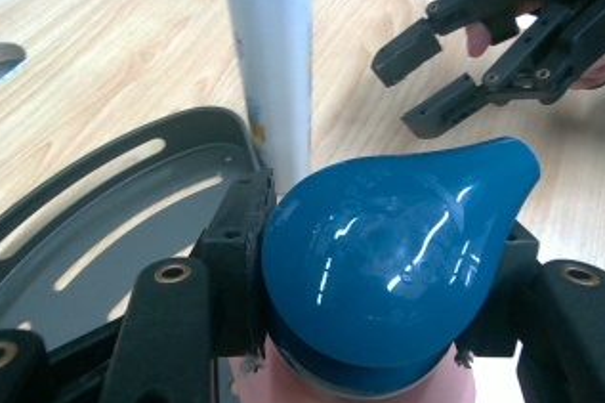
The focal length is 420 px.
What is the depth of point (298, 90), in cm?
19.9
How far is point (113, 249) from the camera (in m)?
0.252
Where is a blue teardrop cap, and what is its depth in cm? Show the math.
Pixel: (390, 226)
Endpoints: (268, 290), (498, 258)
Size in pixels = sqrt((498 - 268)**2 + (290 - 258)**2) = 232 px
Actual size ~ 4.1 cm
Distance = focal length * actual size / size in pixels = 420 * 4.1 / 232 = 7.4 cm
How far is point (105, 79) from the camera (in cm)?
32.9
